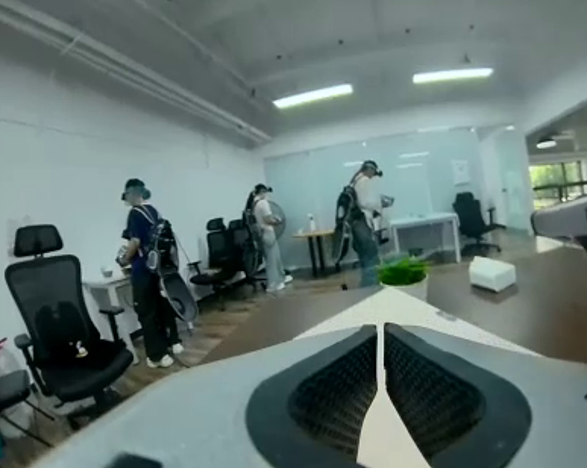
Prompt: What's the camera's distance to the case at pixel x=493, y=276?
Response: 0.44 m

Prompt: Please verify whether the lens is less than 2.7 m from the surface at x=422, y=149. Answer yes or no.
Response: no

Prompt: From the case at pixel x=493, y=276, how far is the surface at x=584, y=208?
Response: 0.50 m

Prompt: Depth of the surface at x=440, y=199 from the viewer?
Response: 3.49 m

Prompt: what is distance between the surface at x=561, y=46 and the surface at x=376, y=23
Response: 2.96 m

